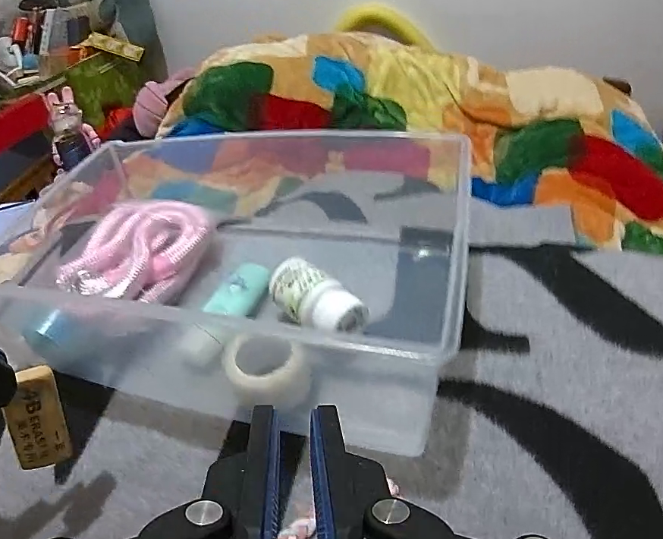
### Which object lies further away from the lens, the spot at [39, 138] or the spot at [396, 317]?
The spot at [39, 138]

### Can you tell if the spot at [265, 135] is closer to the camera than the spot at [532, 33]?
Yes

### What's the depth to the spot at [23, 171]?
42 inches

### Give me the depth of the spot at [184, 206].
12 inches

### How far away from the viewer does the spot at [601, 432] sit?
7 inches

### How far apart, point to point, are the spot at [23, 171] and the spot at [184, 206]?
43 inches

